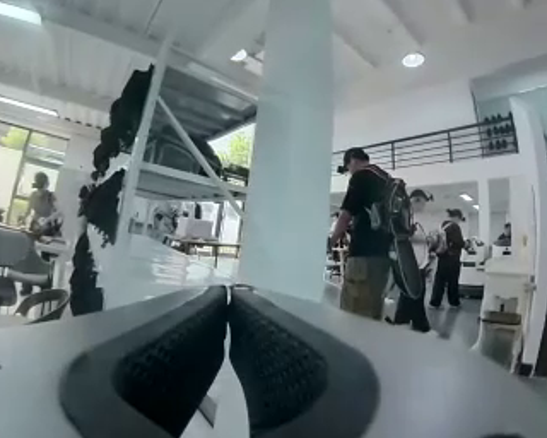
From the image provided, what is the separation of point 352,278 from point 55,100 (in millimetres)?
4069

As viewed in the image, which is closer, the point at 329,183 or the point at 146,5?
the point at 329,183

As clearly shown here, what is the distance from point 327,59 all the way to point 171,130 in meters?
0.757

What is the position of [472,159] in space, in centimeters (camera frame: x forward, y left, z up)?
(550.6, -487.0, 114.8)

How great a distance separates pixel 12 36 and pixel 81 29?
1281 millimetres

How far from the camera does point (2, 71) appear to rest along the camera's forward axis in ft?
6.201

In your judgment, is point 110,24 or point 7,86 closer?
point 110,24

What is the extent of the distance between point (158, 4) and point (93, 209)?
5.557 ft

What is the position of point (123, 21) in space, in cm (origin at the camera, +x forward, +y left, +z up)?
(147.0, 121.4, 157.7)

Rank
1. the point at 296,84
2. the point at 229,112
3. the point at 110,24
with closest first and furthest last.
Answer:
the point at 296,84 < the point at 229,112 < the point at 110,24

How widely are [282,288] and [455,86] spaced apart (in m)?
7.572

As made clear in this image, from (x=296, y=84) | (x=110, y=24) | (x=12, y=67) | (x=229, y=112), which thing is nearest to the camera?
(x=296, y=84)

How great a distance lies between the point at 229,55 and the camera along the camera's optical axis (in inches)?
67.32

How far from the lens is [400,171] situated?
6.615m

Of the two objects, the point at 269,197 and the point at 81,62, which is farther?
the point at 81,62

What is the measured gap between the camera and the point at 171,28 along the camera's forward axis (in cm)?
162.8

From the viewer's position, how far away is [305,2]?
0.909m

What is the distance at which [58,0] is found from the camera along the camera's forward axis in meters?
1.107

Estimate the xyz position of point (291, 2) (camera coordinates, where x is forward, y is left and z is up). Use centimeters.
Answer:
(90.9, -11.6, 96.2)

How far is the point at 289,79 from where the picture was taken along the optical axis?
0.880m

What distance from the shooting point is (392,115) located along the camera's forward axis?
6640 millimetres

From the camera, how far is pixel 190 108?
118.6 cm

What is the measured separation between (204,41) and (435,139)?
253.68 inches
